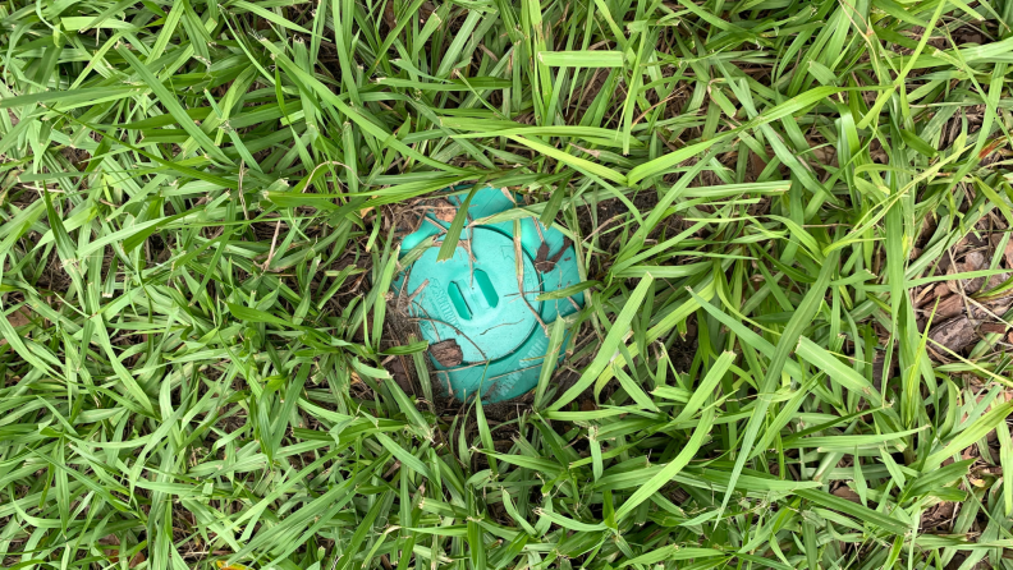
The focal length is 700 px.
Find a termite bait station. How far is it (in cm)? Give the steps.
Location: (487, 298)
Opposite edges: (485, 403), (493, 188)
Size in pixels = √((493 − 485)² + (403 − 188)²) = 215 px
True size ≈ 10.0 cm
Distance from the camera = focal length × true size ÷ size in pixels = 700 × 10.0 ÷ 215 = 32.6 cm
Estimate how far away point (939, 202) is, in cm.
30.3
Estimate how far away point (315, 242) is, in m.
0.321
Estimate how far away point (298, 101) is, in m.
0.311
